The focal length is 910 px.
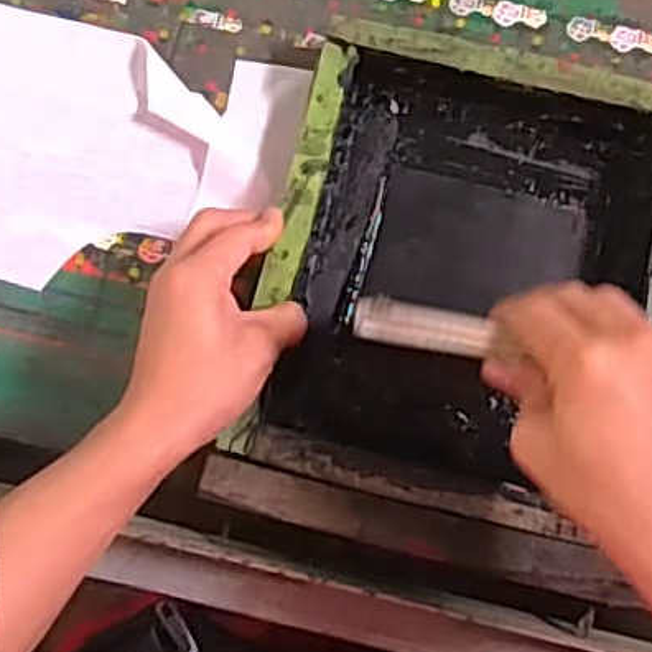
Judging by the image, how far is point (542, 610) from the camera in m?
0.52

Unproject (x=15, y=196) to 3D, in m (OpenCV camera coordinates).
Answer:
(-0.191, -0.081, 0.557)

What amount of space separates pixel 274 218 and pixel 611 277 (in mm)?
205

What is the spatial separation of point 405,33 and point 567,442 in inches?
10.70

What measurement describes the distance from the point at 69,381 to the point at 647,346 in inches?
12.80

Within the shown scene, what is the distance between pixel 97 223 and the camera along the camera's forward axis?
0.55 meters

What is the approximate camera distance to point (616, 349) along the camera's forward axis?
0.38 m

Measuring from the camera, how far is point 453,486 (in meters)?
0.50

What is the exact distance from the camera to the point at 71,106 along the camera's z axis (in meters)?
0.56

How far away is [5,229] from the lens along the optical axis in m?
0.56

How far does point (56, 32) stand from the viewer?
0.57 m

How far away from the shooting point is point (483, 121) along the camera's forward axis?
0.56 metres

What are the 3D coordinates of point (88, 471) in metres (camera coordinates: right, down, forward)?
(-0.111, 0.066, 0.435)

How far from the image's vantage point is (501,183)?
55.6 cm

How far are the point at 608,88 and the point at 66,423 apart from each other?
1.215 feet

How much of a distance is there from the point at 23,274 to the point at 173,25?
18.3cm

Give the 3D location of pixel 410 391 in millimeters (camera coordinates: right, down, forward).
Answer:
(49, 35, 529)
